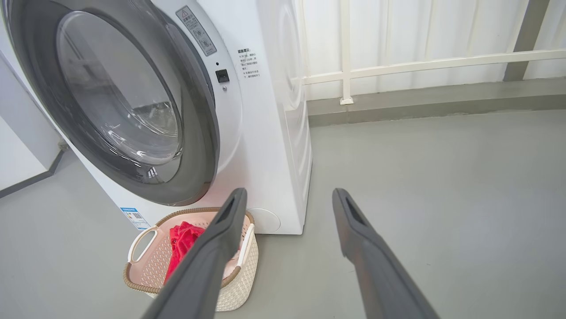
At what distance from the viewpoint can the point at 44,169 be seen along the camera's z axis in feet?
4.470

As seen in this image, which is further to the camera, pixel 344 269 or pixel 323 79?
pixel 323 79

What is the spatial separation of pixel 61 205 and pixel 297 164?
1.297 meters

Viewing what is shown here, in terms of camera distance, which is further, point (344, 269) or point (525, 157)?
point (525, 157)

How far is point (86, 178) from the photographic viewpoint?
1282mm

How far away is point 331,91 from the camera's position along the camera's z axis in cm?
127.0

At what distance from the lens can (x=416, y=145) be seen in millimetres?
922

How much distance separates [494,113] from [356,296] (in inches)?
45.17

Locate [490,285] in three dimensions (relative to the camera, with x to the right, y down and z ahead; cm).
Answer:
(43.2, 26.2, 42.5)

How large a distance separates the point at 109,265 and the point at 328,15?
137.4cm

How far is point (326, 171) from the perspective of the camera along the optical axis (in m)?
0.881

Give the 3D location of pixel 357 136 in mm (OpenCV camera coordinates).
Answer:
(379, -108, 1083)

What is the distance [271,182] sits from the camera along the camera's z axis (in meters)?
0.519

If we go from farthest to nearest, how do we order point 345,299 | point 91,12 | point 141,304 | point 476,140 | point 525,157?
point 476,140, point 525,157, point 141,304, point 345,299, point 91,12

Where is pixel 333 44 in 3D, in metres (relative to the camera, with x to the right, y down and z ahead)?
(0.271, -0.601, 1.139)

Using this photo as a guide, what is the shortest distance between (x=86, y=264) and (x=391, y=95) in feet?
5.180

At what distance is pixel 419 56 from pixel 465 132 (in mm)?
478

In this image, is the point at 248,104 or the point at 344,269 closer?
the point at 248,104

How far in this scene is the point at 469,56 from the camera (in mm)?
1085

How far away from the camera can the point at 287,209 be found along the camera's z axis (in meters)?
0.561

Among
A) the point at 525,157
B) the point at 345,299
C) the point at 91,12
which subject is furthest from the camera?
the point at 525,157

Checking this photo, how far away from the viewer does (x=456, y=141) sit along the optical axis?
2.916 feet

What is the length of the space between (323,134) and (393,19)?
66.6 centimetres
